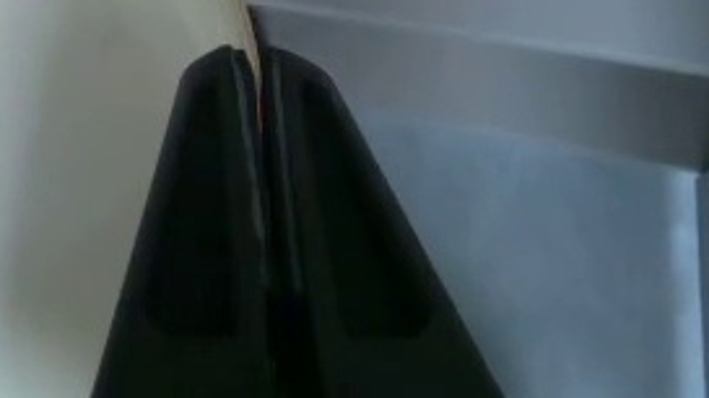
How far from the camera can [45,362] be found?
15.2 cm

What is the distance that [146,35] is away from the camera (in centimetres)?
14.8

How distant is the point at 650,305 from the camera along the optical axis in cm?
89.9

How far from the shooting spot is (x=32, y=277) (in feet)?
0.504

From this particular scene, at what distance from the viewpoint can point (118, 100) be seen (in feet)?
0.498

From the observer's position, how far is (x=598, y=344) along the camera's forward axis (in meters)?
0.904

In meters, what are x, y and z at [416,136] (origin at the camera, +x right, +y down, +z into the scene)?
(0.064, -0.069, 0.948)

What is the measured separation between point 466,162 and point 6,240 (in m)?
0.806

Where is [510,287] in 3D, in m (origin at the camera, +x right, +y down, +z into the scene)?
(0.151, 0.086, 0.922)

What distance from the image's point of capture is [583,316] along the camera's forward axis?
909mm

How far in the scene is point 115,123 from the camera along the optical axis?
15.2cm

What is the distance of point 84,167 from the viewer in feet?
0.504

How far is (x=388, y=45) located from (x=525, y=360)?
342mm

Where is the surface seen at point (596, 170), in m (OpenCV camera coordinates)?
(0.235, -0.032, 0.915)
